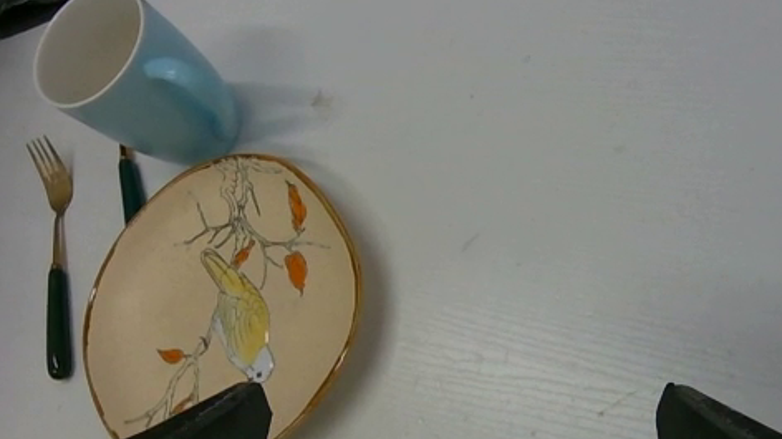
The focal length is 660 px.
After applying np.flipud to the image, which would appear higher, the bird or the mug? The bird.
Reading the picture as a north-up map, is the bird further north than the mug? No.
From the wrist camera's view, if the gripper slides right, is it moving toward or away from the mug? Away from.
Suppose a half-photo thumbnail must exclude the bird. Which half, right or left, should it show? Right.
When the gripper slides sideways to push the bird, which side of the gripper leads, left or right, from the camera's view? Left.
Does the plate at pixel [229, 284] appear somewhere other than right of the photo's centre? Yes.
